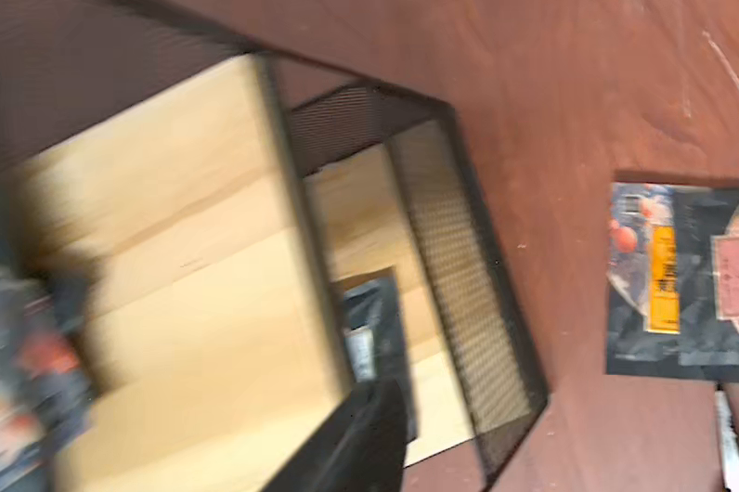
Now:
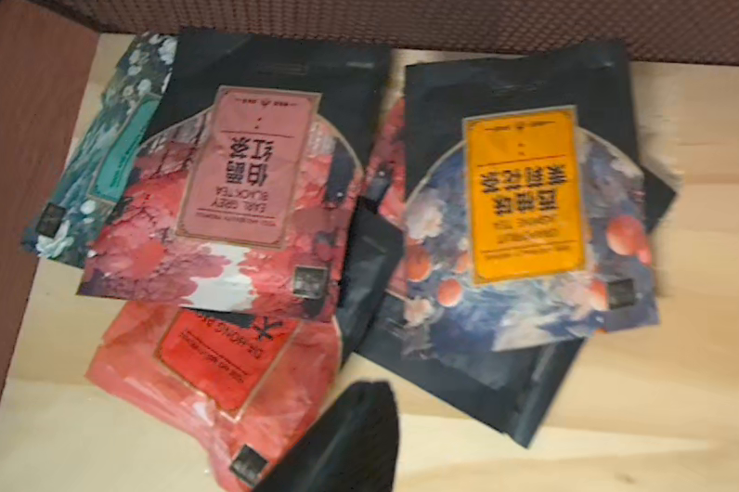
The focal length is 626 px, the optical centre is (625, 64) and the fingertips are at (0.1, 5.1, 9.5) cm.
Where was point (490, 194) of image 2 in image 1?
out of view
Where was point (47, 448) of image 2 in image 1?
out of view
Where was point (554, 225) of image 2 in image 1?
out of view
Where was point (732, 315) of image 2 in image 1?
[195, 368]
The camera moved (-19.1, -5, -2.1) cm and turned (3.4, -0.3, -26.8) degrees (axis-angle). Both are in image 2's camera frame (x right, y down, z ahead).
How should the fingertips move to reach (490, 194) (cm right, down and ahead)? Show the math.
Match in image 1: out of view, so can't triangulate
Depth by eye ≈ 20.3 cm
Right of the camera ≈ -4.4 cm
Down from the camera ≈ 3.9 cm
From the fingertips = (right, down, depth) - fingertips = (-4.4, 3.9, 20.3) - (0.1, 5.1, 9.5) = (-4.5, -1.2, 10.8) cm
If I closed now, would that point be between the fingertips? no
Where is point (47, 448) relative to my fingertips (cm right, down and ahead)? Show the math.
Match in image 1: out of view, so can't triangulate
Depth by eye ≈ 20.1 cm
Right of the camera ≈ -18.6 cm
Down from the camera ≈ 11.6 cm
From the fingertips = (right, down, depth) - fingertips = (-18.6, 11.6, 20.1) - (0.1, 5.1, 9.5) = (-18.7, 6.5, 10.6) cm
If I closed now, would that point be between the fingertips? no
